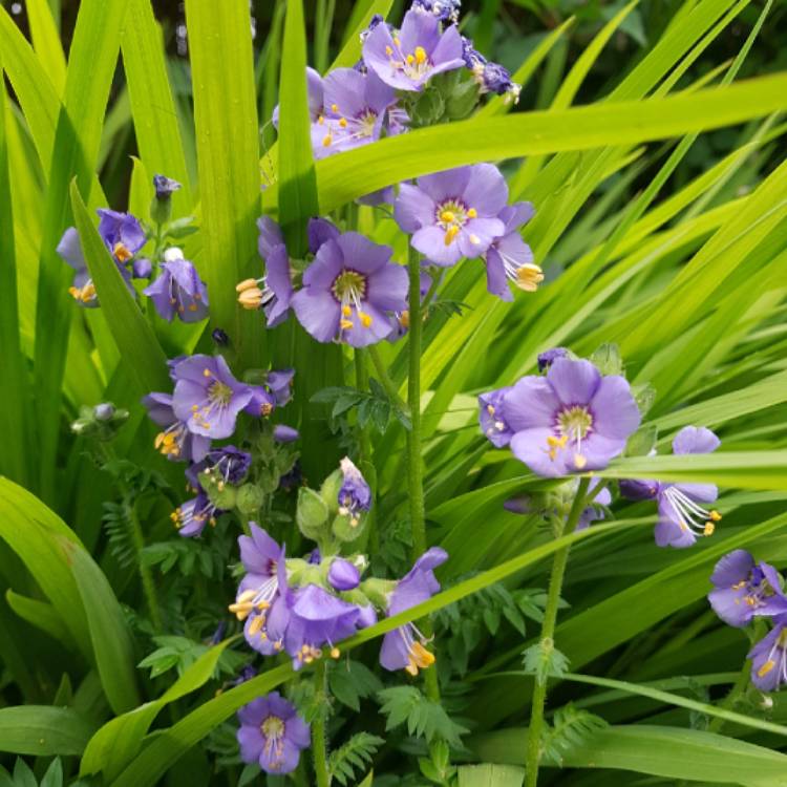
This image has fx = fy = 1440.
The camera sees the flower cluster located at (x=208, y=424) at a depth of 31.5 cm.
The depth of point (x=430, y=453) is 40.1 cm.
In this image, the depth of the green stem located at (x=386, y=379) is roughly 31.5 cm.
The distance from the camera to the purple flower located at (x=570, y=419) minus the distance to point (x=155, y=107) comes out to -8.3 cm.
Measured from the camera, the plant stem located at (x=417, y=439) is 31.6 cm away.
